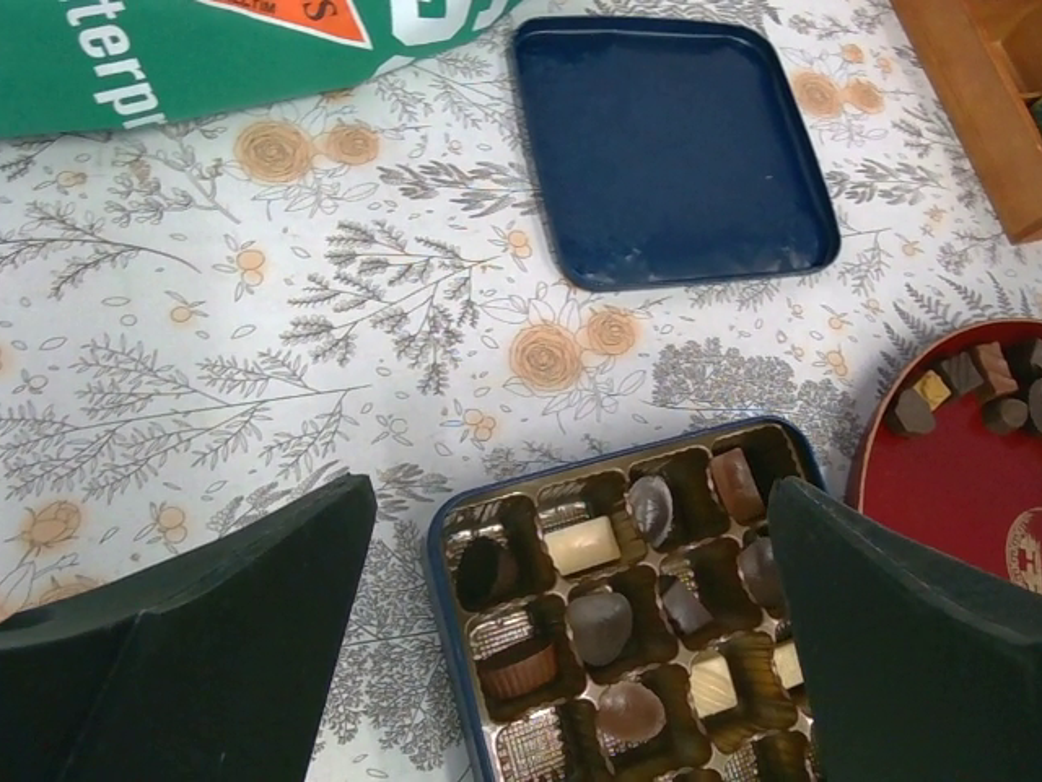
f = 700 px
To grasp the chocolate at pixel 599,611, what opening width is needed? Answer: 2.8 centimetres
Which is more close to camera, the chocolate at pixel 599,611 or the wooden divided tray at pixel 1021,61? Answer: The chocolate
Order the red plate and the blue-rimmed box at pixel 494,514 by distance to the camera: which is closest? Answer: The blue-rimmed box
